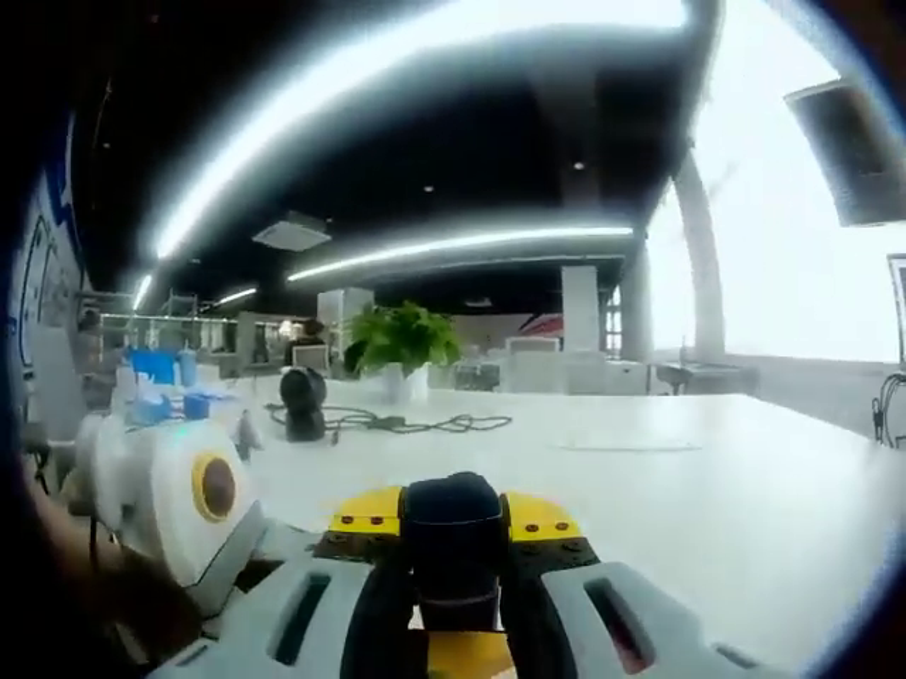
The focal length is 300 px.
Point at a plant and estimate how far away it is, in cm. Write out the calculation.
Location: (411, 335)
Endpoints: (402, 305), (408, 375)
Span in the image = sqrt((408 - 402)^2 + (375 - 305)^2) = 70 px
Real span: about 20.8 cm
Distance from the camera = focal length * real span / span in the image = 300 * 20.8 / 70 = 89.1 cm
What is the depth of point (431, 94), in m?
1.48
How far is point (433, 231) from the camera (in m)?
3.69
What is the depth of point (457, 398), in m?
0.96
